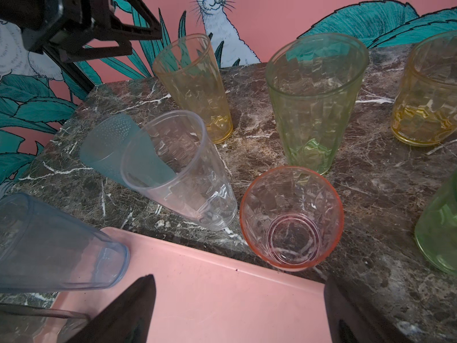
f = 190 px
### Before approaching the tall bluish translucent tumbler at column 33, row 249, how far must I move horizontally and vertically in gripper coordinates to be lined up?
18.1 centimeters to the left, then 4.3 centimeters down

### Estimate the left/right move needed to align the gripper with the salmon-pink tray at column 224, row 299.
1.4 centimeters to the left

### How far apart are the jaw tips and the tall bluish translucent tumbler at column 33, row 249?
approx. 19.8 centimeters

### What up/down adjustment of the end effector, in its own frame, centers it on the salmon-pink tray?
12.9 centimeters down

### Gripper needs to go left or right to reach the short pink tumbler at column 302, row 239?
right

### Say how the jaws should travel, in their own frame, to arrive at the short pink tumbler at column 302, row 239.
7.9 centimeters to the right, then 7.8 centimeters down, then 11.1 centimeters forward

